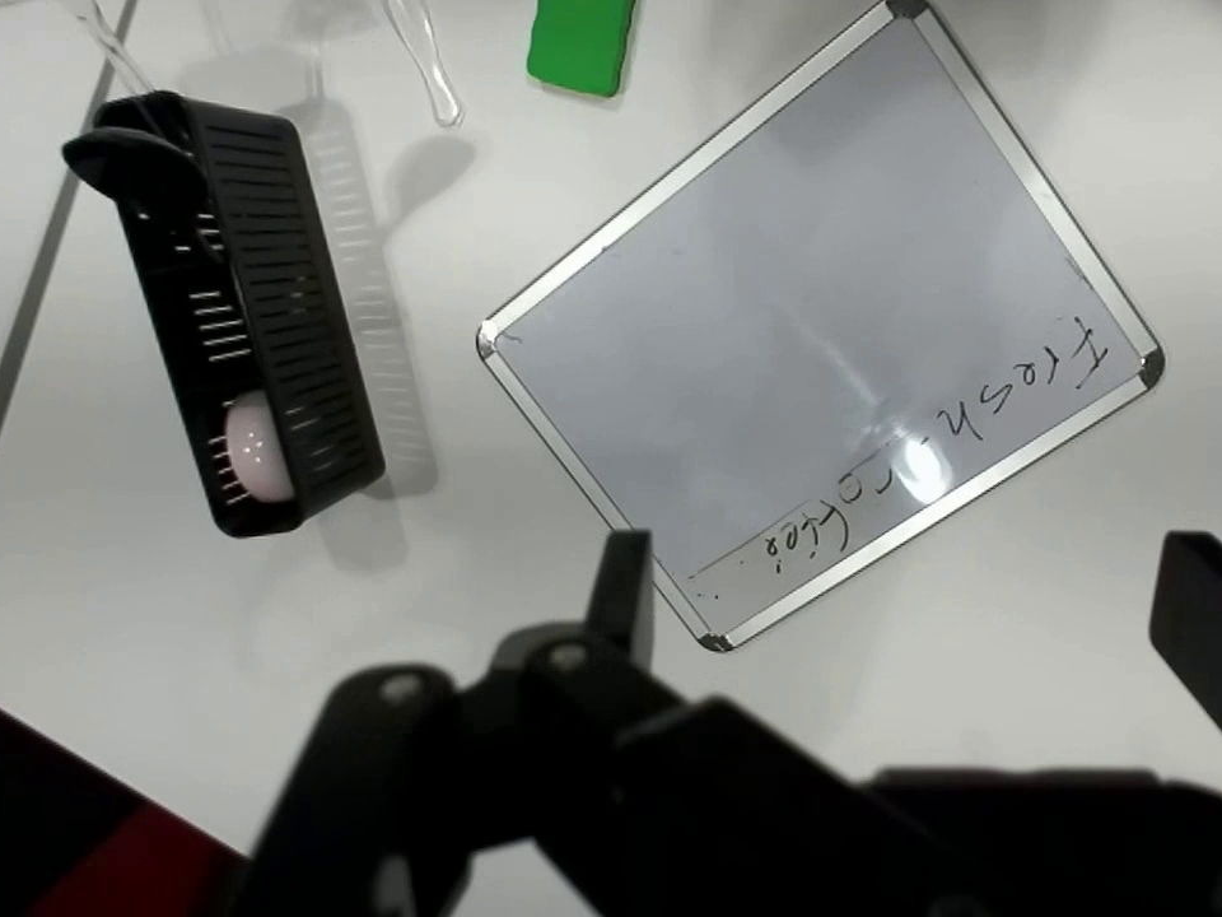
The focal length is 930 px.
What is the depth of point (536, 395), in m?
0.639
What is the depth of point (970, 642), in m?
0.639
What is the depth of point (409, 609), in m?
0.700
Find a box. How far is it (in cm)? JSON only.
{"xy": [298, 306], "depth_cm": 60.6}
